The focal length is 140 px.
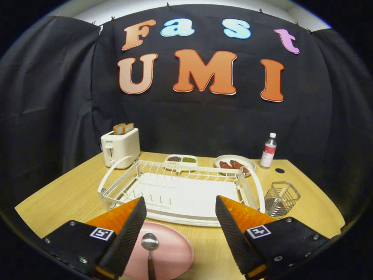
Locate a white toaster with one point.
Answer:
(120, 148)

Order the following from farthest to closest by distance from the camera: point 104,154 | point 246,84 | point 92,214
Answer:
1. point 246,84
2. point 104,154
3. point 92,214

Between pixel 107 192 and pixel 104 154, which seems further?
pixel 104 154

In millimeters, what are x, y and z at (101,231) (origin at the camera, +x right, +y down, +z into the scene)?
(-56, 70, 62)

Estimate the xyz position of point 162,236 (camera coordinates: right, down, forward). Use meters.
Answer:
(-0.047, 0.236, 0.233)

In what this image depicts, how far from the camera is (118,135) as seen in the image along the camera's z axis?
0.548 meters

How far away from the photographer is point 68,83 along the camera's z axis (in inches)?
23.00

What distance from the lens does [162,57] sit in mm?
700

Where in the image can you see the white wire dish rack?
(175, 191)

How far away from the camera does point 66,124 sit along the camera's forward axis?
64.1cm

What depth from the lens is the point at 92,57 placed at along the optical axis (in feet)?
2.281

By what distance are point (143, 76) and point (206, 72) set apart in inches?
14.84

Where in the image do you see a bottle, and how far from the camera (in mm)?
[268, 151], 589 mm

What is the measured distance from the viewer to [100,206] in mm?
299

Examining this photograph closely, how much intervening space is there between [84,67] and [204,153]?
106.8 centimetres

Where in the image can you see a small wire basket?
(281, 198)

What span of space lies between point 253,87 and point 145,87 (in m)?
0.626

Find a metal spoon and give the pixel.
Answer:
[150, 250]

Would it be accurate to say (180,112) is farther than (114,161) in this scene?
Yes

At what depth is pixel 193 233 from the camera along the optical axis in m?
0.252

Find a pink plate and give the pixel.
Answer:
[168, 252]

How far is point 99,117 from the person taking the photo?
0.834 metres

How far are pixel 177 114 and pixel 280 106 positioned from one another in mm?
618
